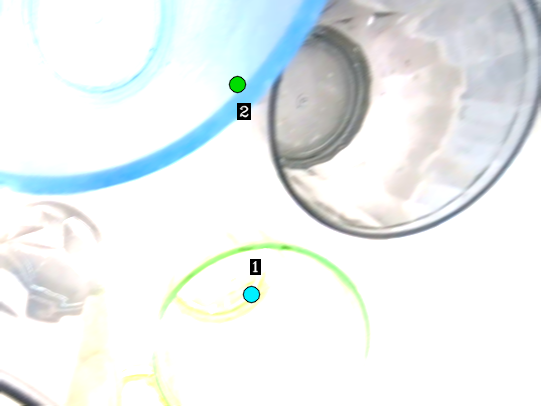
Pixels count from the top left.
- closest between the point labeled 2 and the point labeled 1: The point labeled 2.
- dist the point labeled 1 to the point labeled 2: 170 mm.
